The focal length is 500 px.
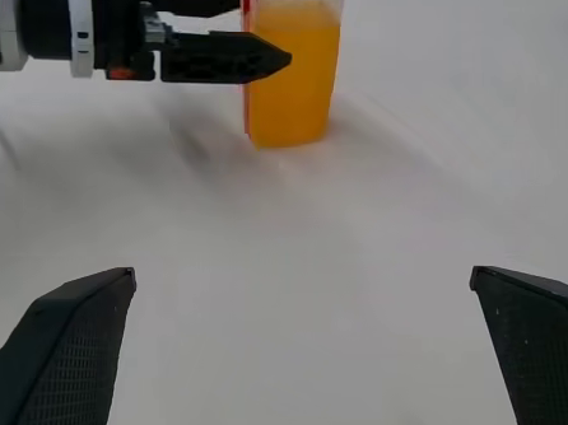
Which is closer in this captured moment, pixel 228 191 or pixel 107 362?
pixel 107 362

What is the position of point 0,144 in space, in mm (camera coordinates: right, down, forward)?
(-190, -46, 326)

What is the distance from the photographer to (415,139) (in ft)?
1.141

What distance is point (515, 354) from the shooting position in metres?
0.090

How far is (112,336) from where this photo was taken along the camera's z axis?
0.087m

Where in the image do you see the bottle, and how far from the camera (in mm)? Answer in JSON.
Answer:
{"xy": [292, 45], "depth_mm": 299}

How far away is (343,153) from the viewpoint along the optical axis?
334 millimetres

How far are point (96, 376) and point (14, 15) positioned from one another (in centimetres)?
24.0

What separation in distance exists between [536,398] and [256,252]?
18.8cm

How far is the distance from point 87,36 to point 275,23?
0.341 ft

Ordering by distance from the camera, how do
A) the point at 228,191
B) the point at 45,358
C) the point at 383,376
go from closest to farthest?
the point at 45,358, the point at 383,376, the point at 228,191

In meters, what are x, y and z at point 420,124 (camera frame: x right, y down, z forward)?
(0.096, -0.062, 0.363)

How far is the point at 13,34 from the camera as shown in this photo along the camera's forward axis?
25.4 centimetres

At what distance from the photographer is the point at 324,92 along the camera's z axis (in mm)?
327

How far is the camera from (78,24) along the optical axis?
9.96 inches

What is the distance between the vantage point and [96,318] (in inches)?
3.09

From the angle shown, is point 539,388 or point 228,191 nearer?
point 539,388

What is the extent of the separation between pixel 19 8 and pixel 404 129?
0.247 metres
